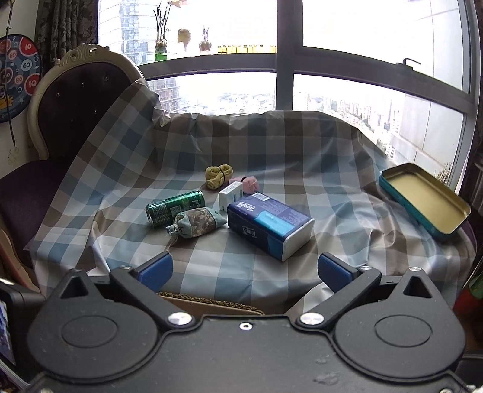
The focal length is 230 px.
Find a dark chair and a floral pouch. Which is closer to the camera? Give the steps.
Dark chair: at (78, 100), depth ≈ 60.8 cm
Floral pouch: at (196, 224), depth ≈ 48.8 cm
Depths: 48.8 < 60.8
Closer: floral pouch
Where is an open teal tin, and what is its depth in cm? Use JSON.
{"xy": [425, 202], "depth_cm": 53.6}
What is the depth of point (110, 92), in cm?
65.7
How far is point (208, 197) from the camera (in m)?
0.640
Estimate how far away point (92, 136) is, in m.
0.621
